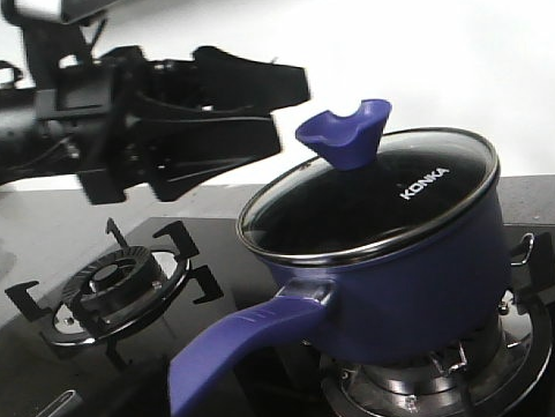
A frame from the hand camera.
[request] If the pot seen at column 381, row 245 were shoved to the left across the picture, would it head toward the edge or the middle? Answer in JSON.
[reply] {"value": "the middle"}
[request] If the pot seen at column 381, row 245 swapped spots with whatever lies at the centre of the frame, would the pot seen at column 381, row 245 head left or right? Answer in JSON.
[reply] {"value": "left"}
